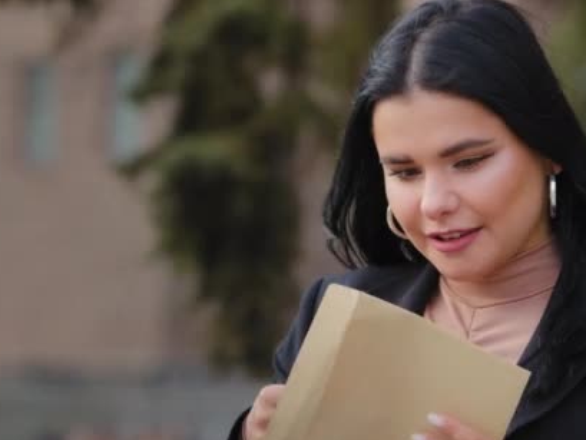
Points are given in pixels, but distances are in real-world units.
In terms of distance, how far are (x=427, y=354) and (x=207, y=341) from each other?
49.3 feet

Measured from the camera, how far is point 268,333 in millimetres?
19268

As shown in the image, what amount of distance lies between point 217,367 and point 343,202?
14.7 metres

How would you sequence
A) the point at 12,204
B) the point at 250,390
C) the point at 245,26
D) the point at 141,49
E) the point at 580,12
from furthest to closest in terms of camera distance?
the point at 12,204 → the point at 141,49 → the point at 250,390 → the point at 580,12 → the point at 245,26

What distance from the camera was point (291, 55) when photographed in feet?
61.5

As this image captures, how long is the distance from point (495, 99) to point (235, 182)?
1386cm

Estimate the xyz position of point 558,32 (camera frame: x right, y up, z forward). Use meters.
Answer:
(2.33, 1.65, 30.96)

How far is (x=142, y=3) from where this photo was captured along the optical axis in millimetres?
53855

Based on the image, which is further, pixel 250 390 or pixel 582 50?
pixel 250 390

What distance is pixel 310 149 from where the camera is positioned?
19405mm

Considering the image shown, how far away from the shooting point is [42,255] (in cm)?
6062

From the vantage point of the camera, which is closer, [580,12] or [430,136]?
[430,136]

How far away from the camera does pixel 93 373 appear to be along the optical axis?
56.1 meters

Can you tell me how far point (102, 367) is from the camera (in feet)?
189

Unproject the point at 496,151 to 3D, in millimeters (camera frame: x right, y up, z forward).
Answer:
(290, 98, 5023)

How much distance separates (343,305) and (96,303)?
54219 millimetres

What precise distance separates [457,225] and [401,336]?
0.19 metres

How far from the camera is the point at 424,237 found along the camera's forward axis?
5126 millimetres

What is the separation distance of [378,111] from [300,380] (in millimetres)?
441

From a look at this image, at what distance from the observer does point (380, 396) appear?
4.95m

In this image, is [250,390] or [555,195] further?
[250,390]

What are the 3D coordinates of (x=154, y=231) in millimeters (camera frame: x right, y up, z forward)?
(-792, -65, 20105)

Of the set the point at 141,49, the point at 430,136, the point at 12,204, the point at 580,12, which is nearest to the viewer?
the point at 430,136
